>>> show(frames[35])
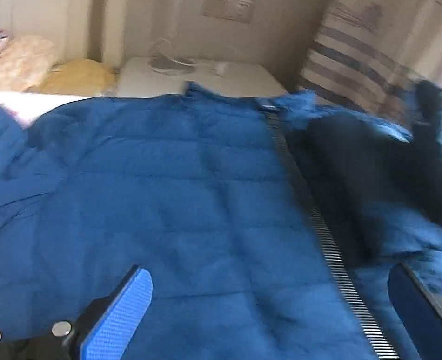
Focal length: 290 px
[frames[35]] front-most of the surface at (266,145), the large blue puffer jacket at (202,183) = large blue puffer jacket at (202,183)
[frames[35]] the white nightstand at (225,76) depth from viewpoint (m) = 0.895
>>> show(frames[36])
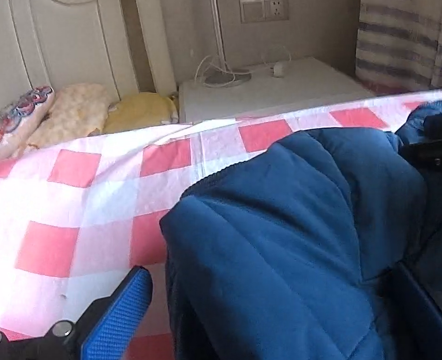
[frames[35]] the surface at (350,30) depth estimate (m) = 0.721
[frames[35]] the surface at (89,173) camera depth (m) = 0.219
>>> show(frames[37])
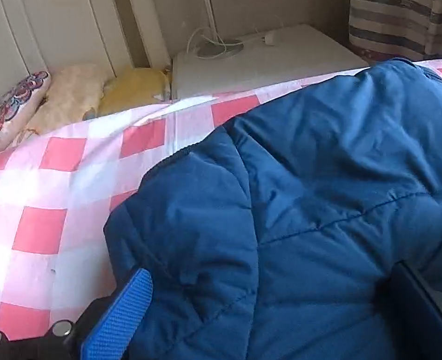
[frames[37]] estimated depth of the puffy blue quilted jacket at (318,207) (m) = 0.108
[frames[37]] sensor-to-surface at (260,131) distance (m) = 0.131
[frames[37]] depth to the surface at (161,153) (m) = 0.284
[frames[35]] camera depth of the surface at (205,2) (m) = 0.860
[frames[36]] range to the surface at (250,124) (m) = 0.321
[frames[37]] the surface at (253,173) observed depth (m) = 0.120
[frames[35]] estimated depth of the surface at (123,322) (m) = 0.090
